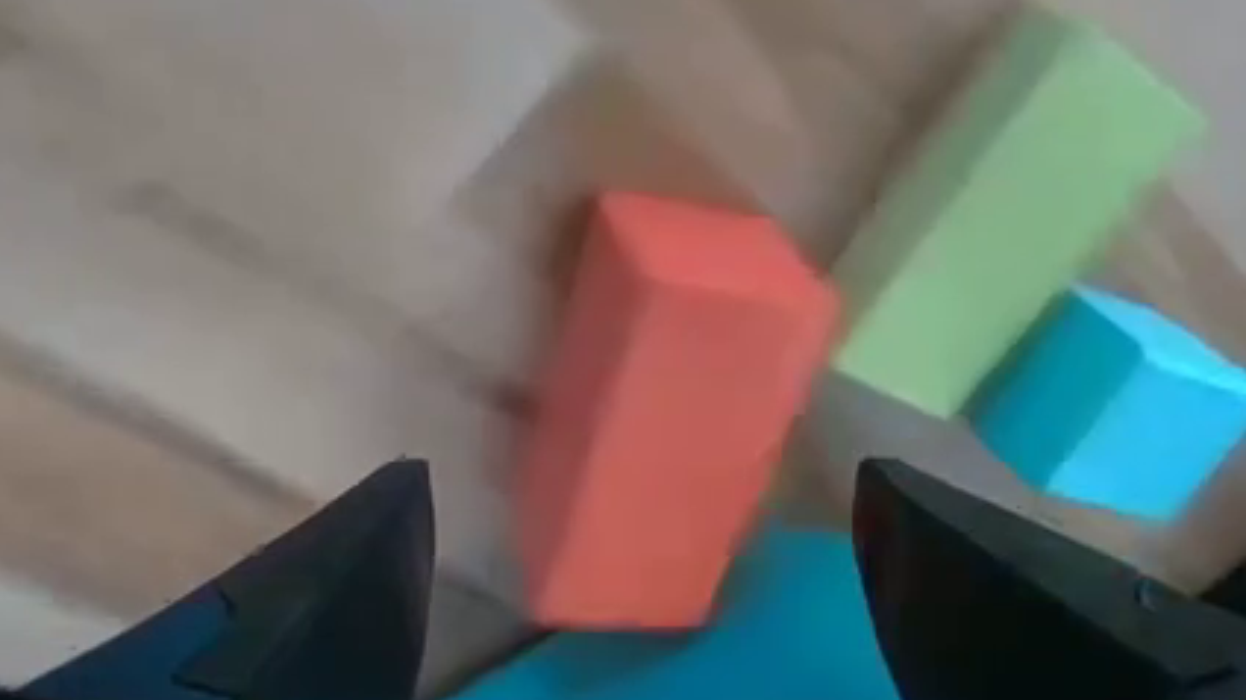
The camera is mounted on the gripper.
1. What's the distance between the red block at (668, 404) and the green bar at (1018, 207)?
A: 4.0 in B: 2.5 in
B
2. Determine the physical width of the small blue cube at (1115, 401).
A: 2.6 in B: 1.0 in C: 1.6 in
C
3. From this vantage point, how far off is the green bar at (1018, 207)?
A: 3.3 in B: 10.1 in C: 17.7 in D: 5.8 in
D
